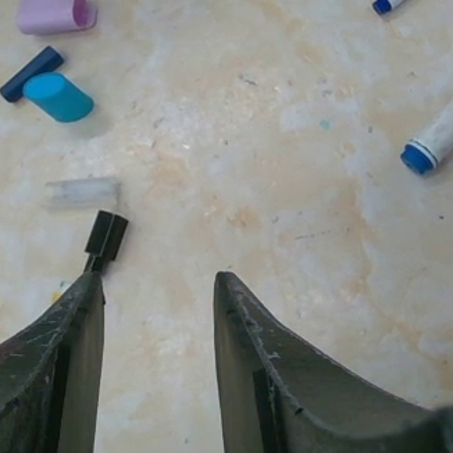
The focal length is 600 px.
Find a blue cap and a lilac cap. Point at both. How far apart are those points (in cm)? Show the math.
Blue cap: at (50, 89), depth: about 31.2 cm
Lilac cap: at (59, 11), depth: about 34.0 cm
Gap in the image plane: about 4.9 cm
Depth gap = 34.0 - 31.2 = 2.8 cm
Distance = sqrt(gap in the image plane^2 + depth gap^2) = sqrt(4.9^2 + 2.8^2) = 5.6 cm
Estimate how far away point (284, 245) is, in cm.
27.9
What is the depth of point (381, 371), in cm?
25.1
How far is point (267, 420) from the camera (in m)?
0.07
